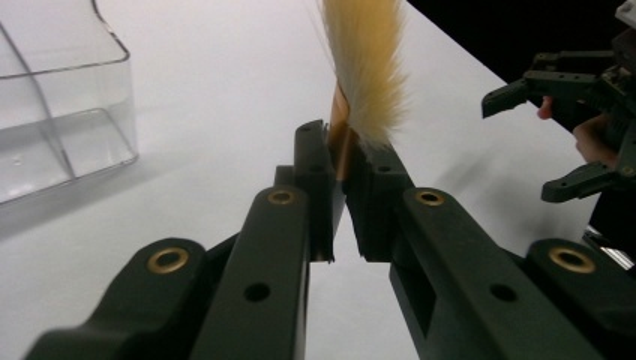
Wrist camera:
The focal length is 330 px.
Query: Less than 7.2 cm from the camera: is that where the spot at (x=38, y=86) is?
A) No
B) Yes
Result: A
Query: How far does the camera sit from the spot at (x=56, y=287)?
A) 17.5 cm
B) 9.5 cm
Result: A
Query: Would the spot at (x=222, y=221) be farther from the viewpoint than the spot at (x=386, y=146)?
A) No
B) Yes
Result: B
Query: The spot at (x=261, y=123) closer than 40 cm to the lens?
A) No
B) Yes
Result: B
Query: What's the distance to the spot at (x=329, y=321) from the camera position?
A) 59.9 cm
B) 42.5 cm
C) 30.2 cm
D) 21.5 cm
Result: D
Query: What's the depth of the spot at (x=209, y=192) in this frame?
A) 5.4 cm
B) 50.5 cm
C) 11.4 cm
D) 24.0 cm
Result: D
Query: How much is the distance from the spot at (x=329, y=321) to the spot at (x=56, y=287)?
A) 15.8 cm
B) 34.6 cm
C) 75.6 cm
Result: A
